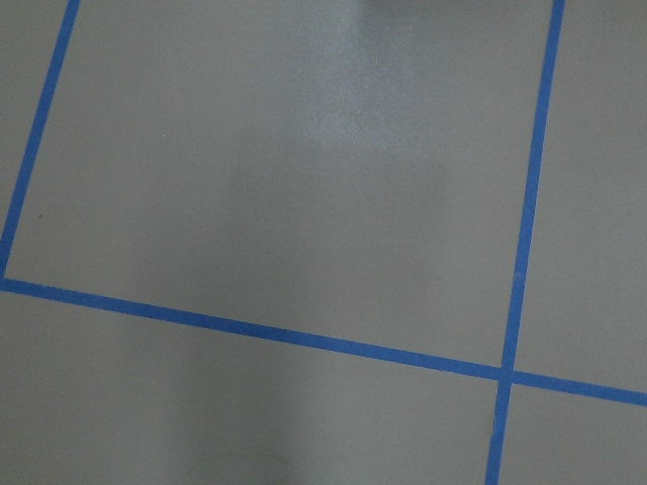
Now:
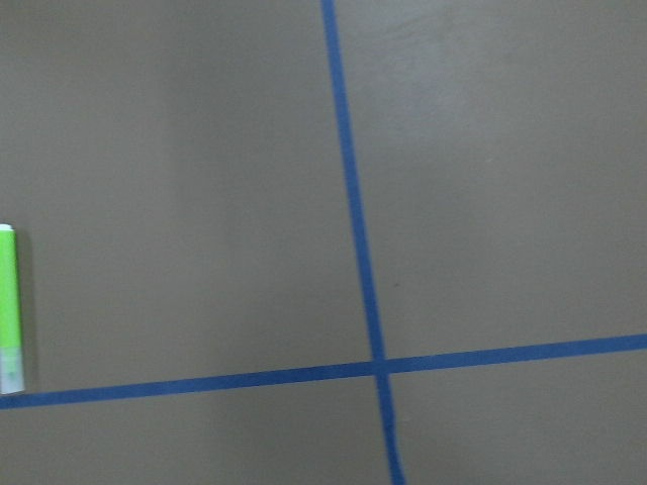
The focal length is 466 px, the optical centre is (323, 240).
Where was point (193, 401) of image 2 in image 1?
out of view
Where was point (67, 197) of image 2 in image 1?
out of view
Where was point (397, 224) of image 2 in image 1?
out of view
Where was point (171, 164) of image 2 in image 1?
out of view
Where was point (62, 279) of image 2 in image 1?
out of view
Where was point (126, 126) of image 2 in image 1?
out of view
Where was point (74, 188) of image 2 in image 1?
out of view
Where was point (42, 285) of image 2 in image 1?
out of view
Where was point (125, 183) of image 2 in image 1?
out of view
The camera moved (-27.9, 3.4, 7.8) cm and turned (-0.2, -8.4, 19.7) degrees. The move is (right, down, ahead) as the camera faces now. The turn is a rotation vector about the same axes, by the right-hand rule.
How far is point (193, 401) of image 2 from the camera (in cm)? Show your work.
Same point in image 1: out of view, so can't triangulate
Estimated depth ≈ 33.9 cm
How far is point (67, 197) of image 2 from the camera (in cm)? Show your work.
Same point in image 1: out of view, so can't triangulate
Estimated depth ≈ 36.7 cm
